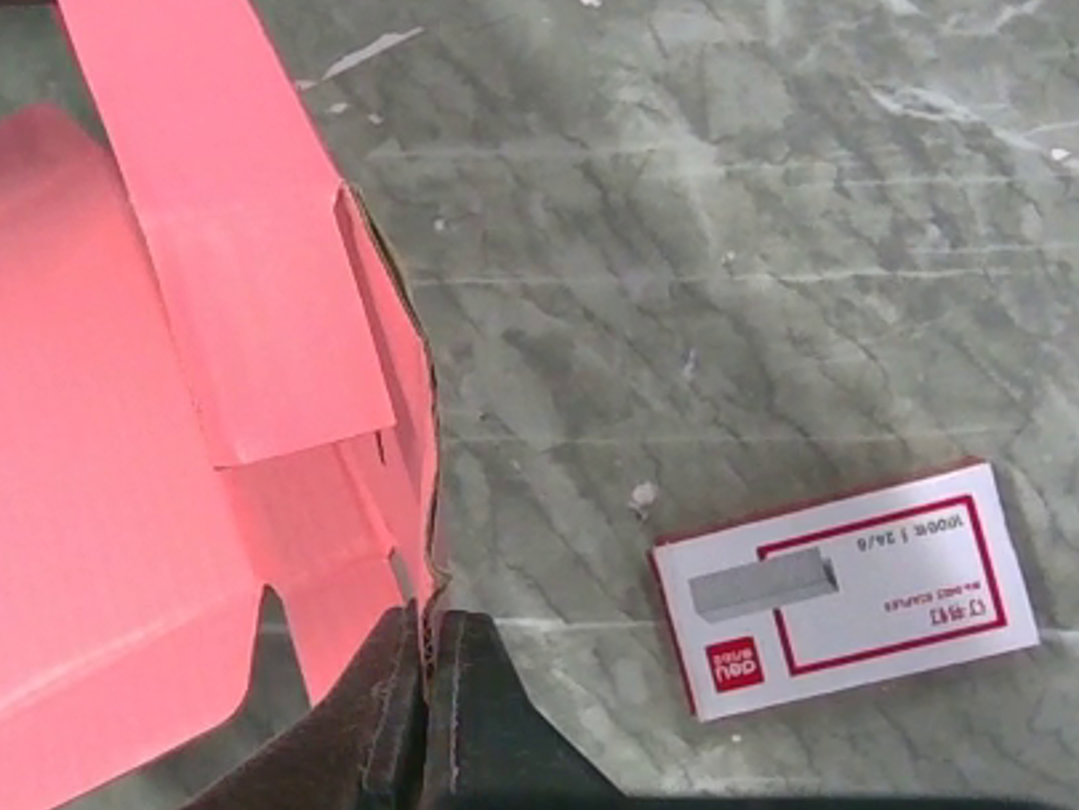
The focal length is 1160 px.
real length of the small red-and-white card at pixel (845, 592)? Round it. Around 7 centimetres long.
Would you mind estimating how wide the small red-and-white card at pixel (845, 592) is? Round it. Approximately 4 centimetres.
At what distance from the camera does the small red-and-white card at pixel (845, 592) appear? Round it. 23 centimetres.
